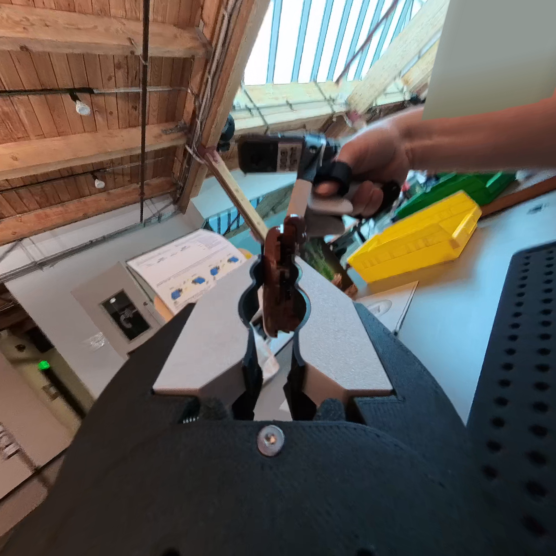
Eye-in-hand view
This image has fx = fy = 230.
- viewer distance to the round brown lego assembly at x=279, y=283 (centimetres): 13
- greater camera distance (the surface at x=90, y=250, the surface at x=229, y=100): surface at x=90, y=250
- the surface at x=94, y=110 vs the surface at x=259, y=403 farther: surface at x=94, y=110
